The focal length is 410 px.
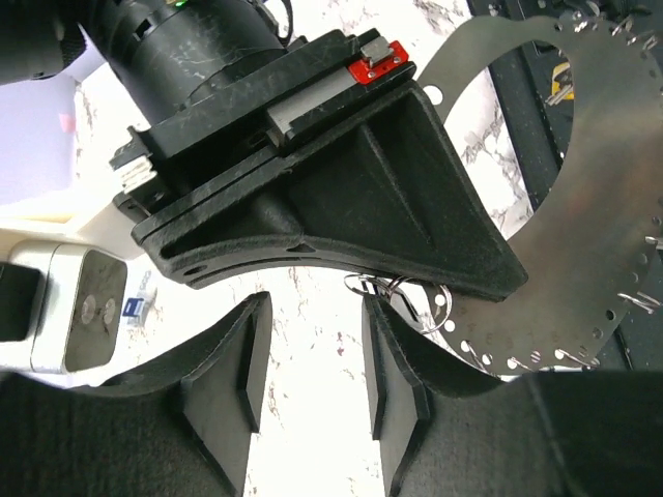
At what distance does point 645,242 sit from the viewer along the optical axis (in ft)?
0.526

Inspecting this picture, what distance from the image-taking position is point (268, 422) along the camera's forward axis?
17.71 inches

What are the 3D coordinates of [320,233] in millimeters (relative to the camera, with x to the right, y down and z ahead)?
(-5, -6, 131)

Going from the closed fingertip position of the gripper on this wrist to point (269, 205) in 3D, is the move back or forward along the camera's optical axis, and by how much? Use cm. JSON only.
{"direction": "back", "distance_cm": 2.5}

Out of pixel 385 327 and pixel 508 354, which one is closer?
pixel 385 327

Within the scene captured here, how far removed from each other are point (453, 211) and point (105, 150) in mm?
733

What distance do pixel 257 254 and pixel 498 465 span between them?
95 mm

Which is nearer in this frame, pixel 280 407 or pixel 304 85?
pixel 304 85

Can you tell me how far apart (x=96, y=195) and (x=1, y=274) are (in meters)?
0.034

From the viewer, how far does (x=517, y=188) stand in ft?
1.162

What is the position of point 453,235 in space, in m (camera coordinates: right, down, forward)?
(0.041, -0.006, 0.141)

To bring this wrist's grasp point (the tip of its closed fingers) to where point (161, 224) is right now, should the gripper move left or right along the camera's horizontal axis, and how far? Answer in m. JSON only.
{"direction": "left", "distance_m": 0.042}

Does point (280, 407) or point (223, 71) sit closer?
point (223, 71)

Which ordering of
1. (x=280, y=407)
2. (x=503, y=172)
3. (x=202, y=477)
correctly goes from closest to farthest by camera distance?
(x=202, y=477) < (x=503, y=172) < (x=280, y=407)

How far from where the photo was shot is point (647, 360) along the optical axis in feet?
0.960

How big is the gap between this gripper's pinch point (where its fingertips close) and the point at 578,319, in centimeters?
9.8

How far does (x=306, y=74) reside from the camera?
0.384 ft

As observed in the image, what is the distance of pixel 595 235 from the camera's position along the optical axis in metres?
0.159

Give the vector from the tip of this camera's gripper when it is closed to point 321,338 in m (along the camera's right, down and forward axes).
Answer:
(-0.007, 0.071, 0.283)

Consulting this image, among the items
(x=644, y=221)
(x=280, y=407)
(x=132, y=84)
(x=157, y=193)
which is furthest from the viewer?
(x=280, y=407)

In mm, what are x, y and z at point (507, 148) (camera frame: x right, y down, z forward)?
(155, -94, 363)

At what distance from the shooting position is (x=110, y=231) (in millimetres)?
129

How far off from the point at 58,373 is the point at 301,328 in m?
0.328

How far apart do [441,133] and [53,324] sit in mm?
136

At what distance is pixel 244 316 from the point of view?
118 mm

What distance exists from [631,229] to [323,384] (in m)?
0.327

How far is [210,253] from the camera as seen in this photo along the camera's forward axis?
0.116 m
